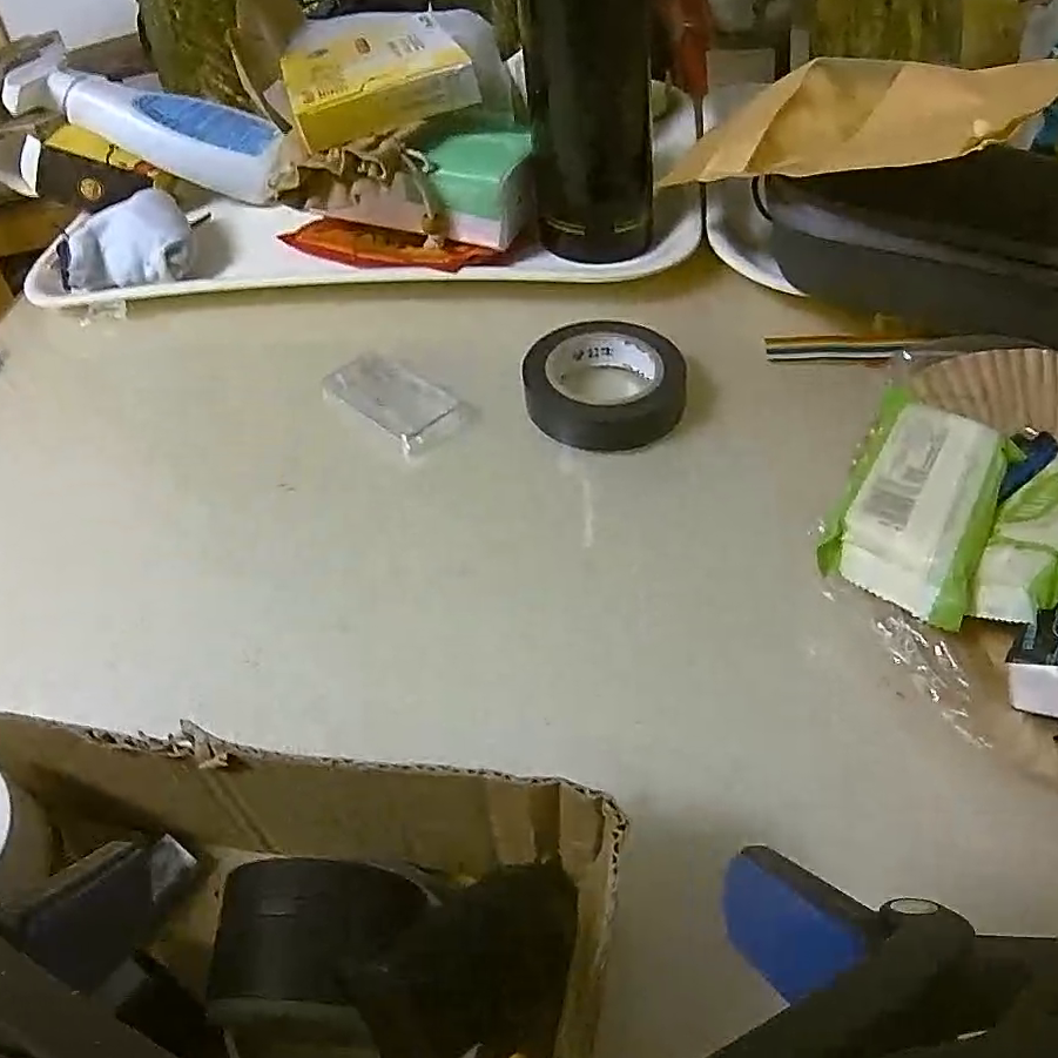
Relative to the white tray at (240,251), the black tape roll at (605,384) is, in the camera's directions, 7.8 inches to the right, 4.8 inches down and 4.4 inches back.
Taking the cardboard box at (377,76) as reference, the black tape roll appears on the right side in the photo.
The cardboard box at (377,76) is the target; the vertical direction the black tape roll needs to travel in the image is up.
